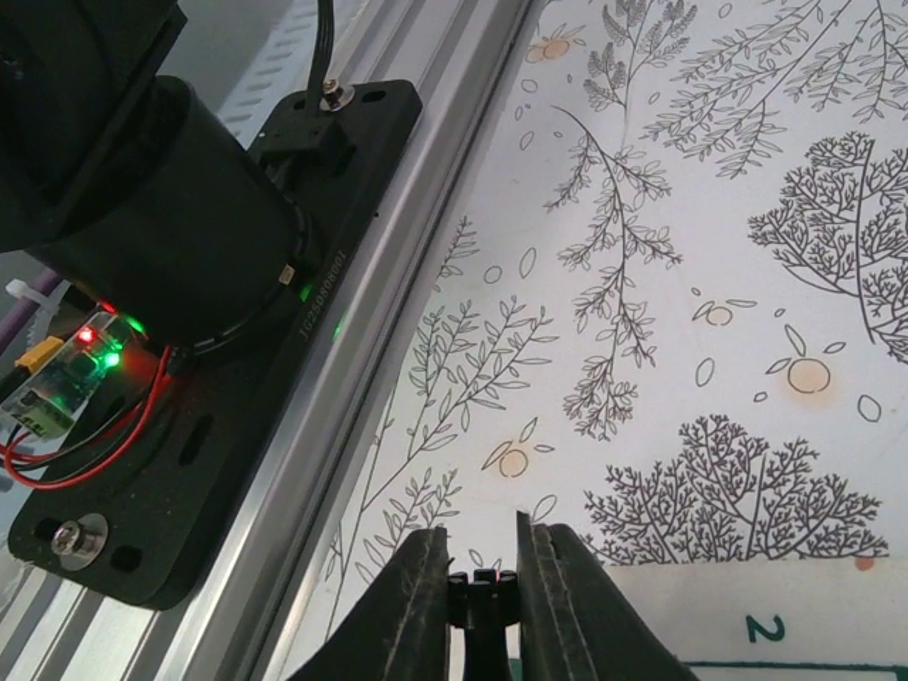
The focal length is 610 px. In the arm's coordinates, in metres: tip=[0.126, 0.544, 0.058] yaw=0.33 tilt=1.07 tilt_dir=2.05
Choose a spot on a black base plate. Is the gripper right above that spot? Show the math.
Black base plate: at (165, 493)
Going straight down, the gripper lands at: (495, 562)
Offset right in the image ≈ -0.106 m
Offset up in the image ≈ 0.035 m
Image right, in the arm's axes = (cos(yaw), sin(yaw)) = (cos(0.33), sin(0.33)) = (0.946, 0.324)
Image up, in the arm's axes = (-sin(yaw), cos(yaw)) = (-0.324, 0.946)
Move = offset right × image right + offset up × image up = -0.106 × (0.946, 0.324) + 0.035 × (-0.324, 0.946) = (-0.112, -0.001) m
New position = tip + move = (0.126, 0.544) + (-0.112, -0.001) = (0.014, 0.543) m
Length of the move = √((-0.112)² + (-0.001)²) = 0.112 m
Lined up (within 0.02 m)? 0.112 ≥ 0.02, so no
